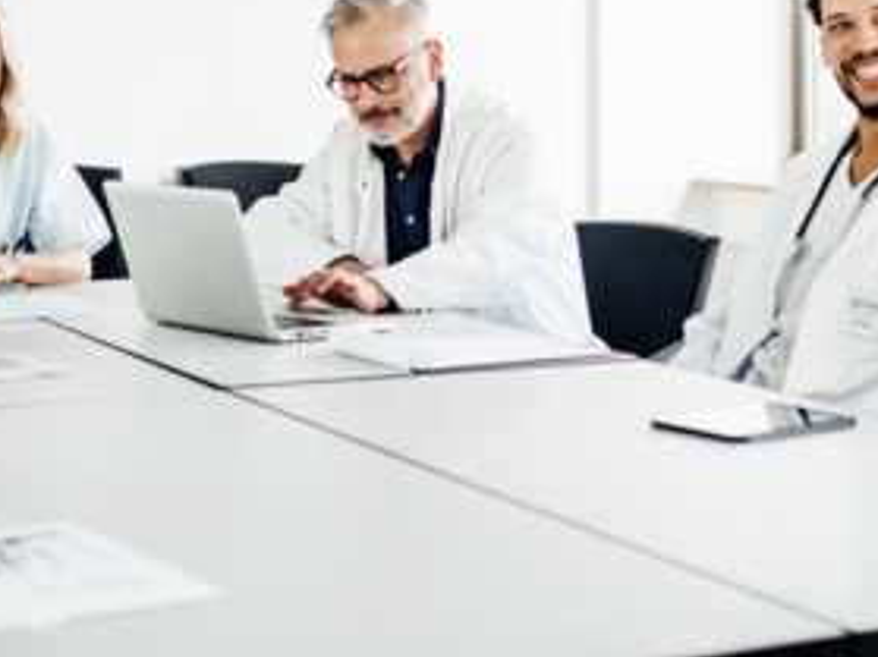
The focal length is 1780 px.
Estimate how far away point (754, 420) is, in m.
2.31
